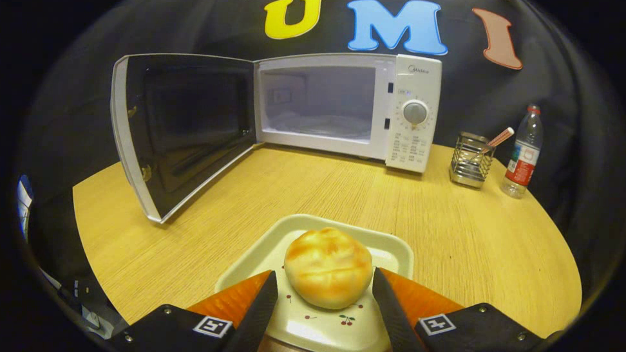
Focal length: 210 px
The depth of the cherry-printed tray near (321, 329) is 125 millimeters.
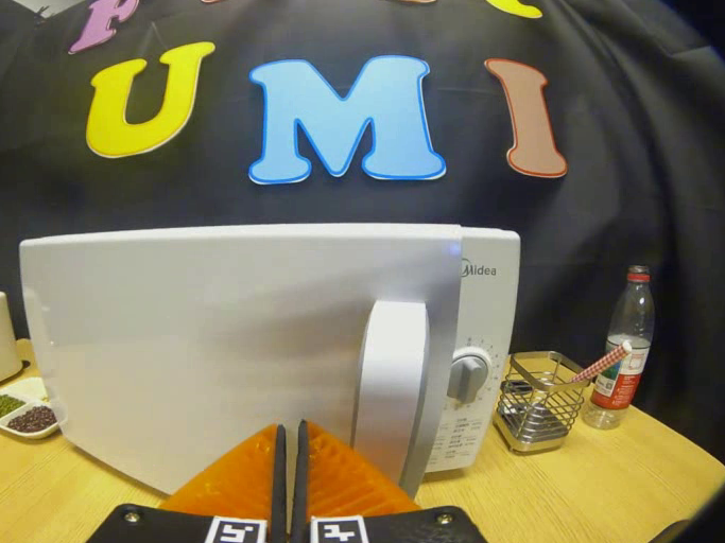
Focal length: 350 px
The depth of the white microwave near (490, 266) is 231 millimeters.
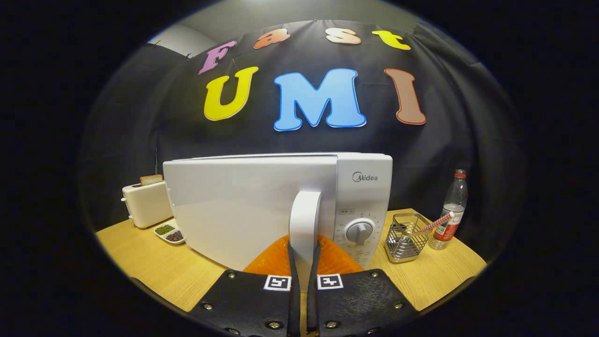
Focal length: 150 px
The depth of the surface at (208, 91) is 569 millimeters.
